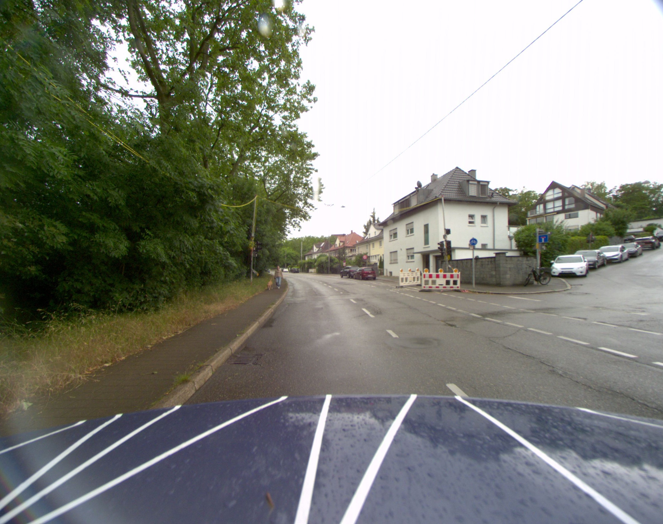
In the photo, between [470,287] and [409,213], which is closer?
[470,287]

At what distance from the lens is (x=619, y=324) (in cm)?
642

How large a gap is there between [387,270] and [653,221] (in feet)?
229

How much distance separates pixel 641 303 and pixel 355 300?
10.4 meters

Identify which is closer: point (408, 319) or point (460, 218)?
point (408, 319)

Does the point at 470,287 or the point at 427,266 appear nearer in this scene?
the point at 470,287

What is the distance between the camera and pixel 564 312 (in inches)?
321

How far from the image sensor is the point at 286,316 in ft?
28.3

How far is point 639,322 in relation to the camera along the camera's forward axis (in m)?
6.49

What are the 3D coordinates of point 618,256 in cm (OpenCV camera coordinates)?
(2601, -49, 2307)

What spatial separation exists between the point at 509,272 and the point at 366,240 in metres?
45.0

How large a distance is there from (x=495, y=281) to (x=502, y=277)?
543 millimetres

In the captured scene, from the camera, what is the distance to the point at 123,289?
629 centimetres

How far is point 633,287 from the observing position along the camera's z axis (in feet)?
40.9

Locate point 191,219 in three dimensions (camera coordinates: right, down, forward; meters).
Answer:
(-3.39, -1.02, 6.06)

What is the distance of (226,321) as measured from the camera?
7423 millimetres

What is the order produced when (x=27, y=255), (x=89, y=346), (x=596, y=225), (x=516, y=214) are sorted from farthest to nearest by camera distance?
(x=516, y=214)
(x=596, y=225)
(x=27, y=255)
(x=89, y=346)

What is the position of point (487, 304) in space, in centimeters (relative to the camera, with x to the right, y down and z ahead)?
(629, 174, 1016)

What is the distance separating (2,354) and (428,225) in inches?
1101

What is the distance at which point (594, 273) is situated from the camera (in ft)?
60.2

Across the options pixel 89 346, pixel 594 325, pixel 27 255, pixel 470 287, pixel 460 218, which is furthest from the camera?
pixel 460 218

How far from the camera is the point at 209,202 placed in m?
5.67

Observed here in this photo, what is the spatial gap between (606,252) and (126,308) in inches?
1481
